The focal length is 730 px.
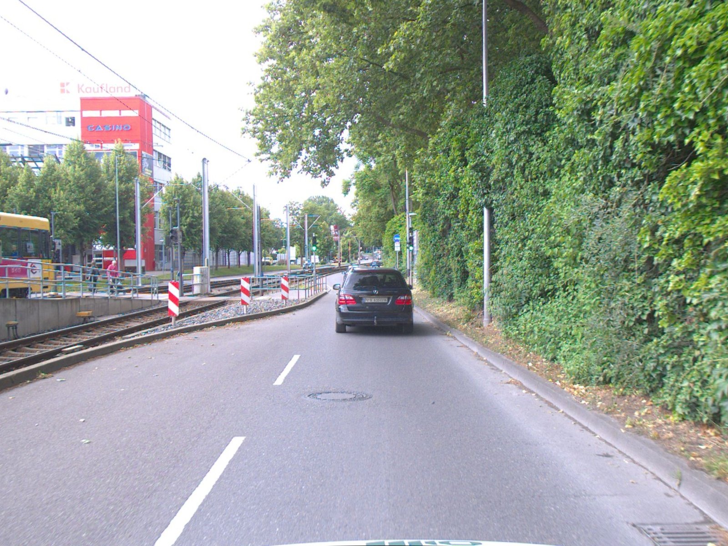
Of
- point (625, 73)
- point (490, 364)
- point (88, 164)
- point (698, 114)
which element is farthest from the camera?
point (88, 164)

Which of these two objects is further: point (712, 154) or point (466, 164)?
point (466, 164)

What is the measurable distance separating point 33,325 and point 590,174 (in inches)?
603

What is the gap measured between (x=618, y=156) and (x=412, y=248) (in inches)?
1473

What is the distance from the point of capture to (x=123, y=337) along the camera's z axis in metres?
16.2

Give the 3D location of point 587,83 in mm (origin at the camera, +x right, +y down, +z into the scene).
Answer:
(2220, -1793, 7237)

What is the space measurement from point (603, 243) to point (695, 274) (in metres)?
1.59

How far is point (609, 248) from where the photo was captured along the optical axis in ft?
23.9

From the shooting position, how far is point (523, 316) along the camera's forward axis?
11.8 meters

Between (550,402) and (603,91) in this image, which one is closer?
(603,91)

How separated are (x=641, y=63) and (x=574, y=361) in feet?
12.2

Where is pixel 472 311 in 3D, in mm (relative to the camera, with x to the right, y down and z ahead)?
(2824, 951, 19099)

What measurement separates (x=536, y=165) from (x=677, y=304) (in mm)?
5056

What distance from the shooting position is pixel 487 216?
16.1 metres

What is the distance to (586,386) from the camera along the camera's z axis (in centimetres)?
823

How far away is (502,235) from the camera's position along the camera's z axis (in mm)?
14527

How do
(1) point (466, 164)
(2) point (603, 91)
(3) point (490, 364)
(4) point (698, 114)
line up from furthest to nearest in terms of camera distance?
(1) point (466, 164), (3) point (490, 364), (2) point (603, 91), (4) point (698, 114)

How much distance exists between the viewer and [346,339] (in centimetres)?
1537

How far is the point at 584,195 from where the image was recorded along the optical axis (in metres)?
7.87

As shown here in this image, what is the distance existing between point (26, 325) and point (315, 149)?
11608 mm

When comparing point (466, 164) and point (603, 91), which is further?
point (466, 164)

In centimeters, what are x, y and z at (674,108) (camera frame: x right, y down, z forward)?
(234, -118, 545)

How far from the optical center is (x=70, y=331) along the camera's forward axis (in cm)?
1758
